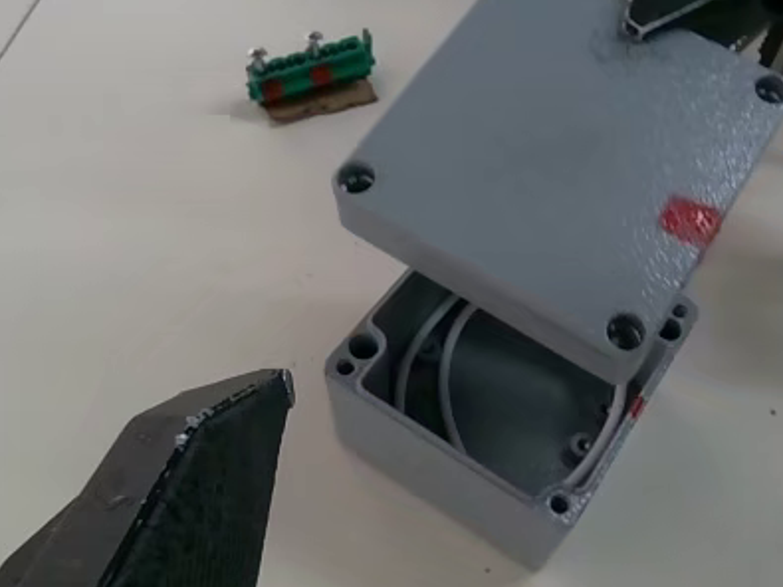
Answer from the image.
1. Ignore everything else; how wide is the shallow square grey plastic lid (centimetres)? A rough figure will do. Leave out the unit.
7
